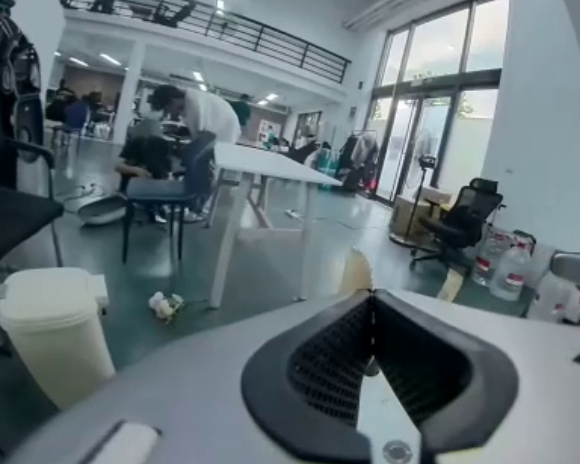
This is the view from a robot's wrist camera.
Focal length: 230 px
Q: Determine whether the spot at (515, 194) is located at a distance greater than 4 m from the camera.
A: no
Q: Estimate depth: the spot at (570, 159). Use a full sentence.
A: The estimated depth of the spot at (570, 159) from the camera is 1.11 m.
Q: distance from camera to the spot at (402, 68)? Use a full sentence.
A: Seen from the camera, the spot at (402, 68) lies at a depth of 3.69 m.
Q: Nearer to camera: the spot at (302, 82), or the spot at (558, 70)? Use a full sentence.
A: The spot at (302, 82) and the spot at (558, 70) differ in depth, and the closer of them is the spot at (558, 70).
Q: I want the one farther from the camera, the spot at (459, 100) or the spot at (234, 65). Use a full sentence.
A: Of the pair the spot at (459, 100) and the spot at (234, 65), the one farther out is the spot at (234, 65).
Q: Estimate how far the spot at (302, 82) lies from the spot at (234, 65) in the physical scene. Use a full sentence.
A: The spot at (234, 65) and the spot at (302, 82) sit about 1.73 m from each other.
Q: how far away is the spot at (570, 159) from the spot at (558, 70)
Use a full sentence.
A: The vector from the spot at (558, 70) to the spot at (570, 159) has a length of 1.13 m.
